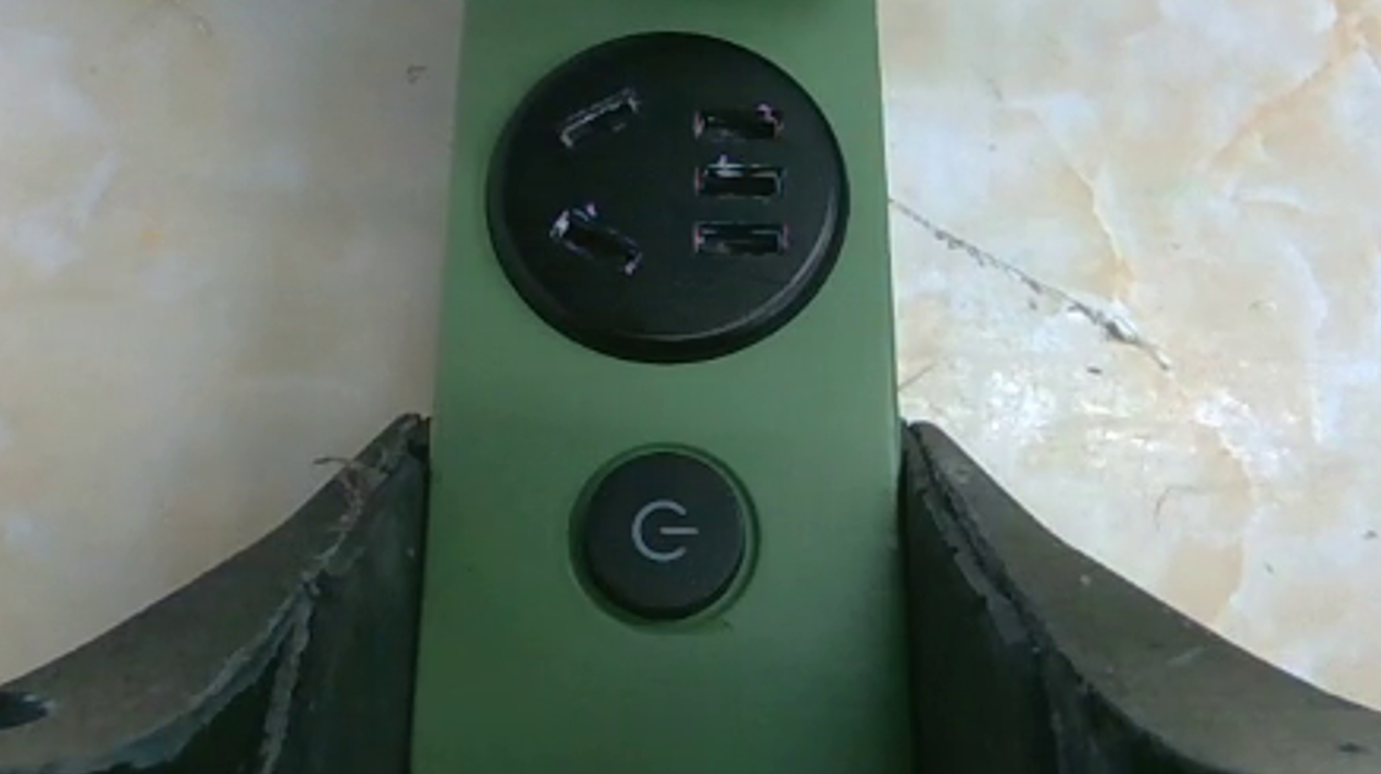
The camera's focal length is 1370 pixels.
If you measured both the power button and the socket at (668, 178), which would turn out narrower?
power button
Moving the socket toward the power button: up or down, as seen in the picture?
down
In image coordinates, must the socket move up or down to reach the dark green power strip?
down
